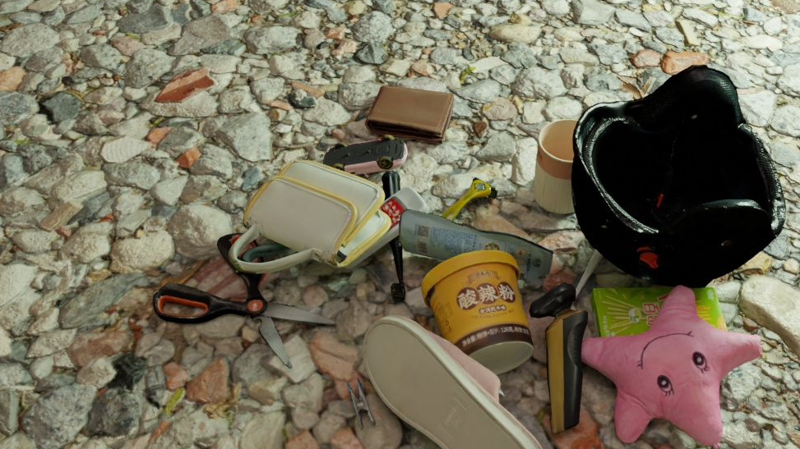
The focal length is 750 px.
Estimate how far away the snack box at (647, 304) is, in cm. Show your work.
Opposite edges: (593, 312), (720, 308)
Actual size ~ 15.6 cm
Size in pixels = sqrt((720 - 593)**2 + (312 - 308)**2) = 127 px
Depth = focal length * actual size / size in pixels = 750 * 15.6 / 127 = 92.1 cm
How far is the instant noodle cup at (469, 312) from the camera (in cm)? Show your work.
Opposite edges: (474, 250), (497, 374)
Actual size ~ 14.6 cm
Size in pixels = sqrt((497 - 474)**2 + (374 - 250)**2) = 126 px
Depth = focal length * actual size / size in pixels = 750 * 14.6 / 126 = 86.9 cm
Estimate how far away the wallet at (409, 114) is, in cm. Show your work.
Opposite edges: (370, 108), (449, 118)
Actual size ~ 12.2 cm
Size in pixels = sqrt((449 - 370)**2 + (118 - 108)**2) = 80 px
Depth = focal length * actual size / size in pixels = 750 * 12.2 / 80 = 114.4 cm
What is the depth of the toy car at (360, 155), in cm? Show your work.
Opposite edges: (322, 162), (407, 150)
Actual size ~ 12.4 cm
Size in pixels = sqrt((407 - 322)**2 + (162 - 150)**2) = 86 px
Depth = focal length * actual size / size in pixels = 750 * 12.4 / 86 = 108.1 cm
